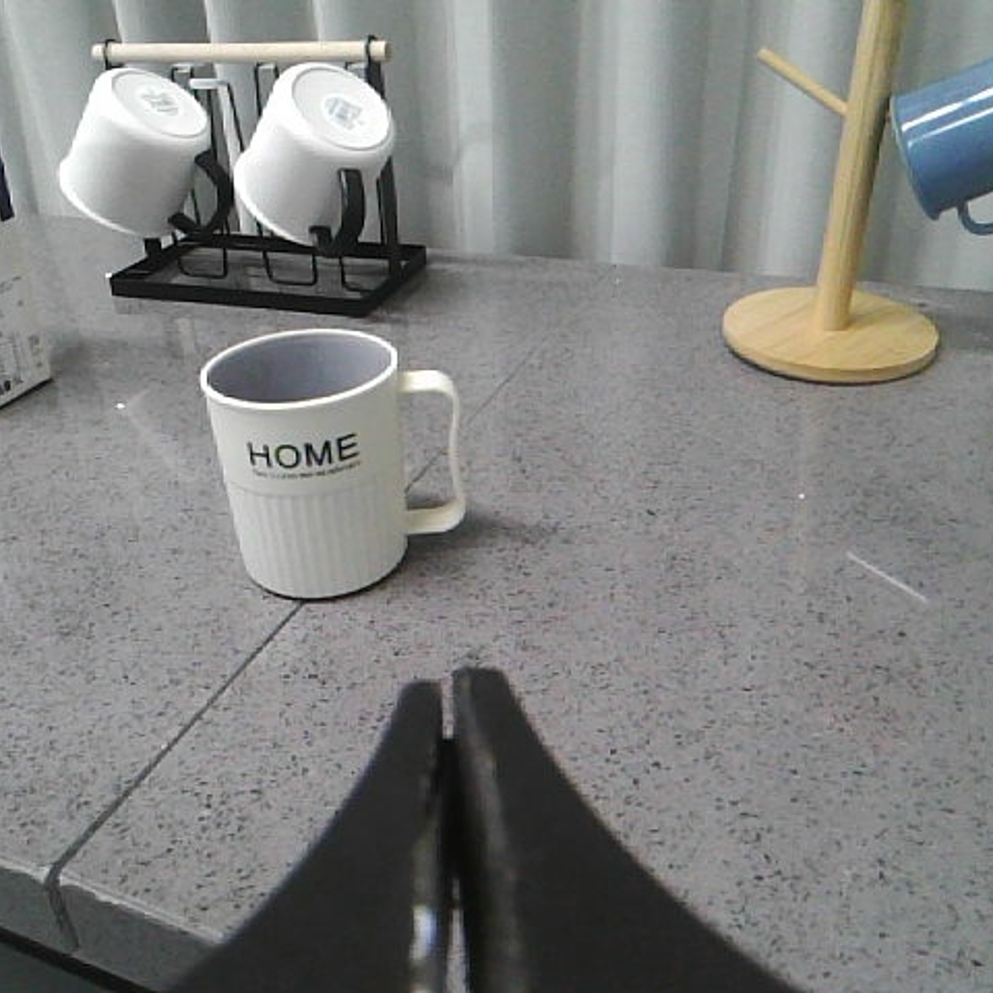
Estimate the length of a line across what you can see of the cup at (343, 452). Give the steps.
Actual size ~ 11.5 cm
Edges: (315, 330), (373, 582)
Size in the image = sqrt((373 - 315)**2 + (582 - 330)**2) = 259 px
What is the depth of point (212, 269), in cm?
83.5
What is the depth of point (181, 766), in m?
0.367
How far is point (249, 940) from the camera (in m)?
0.067
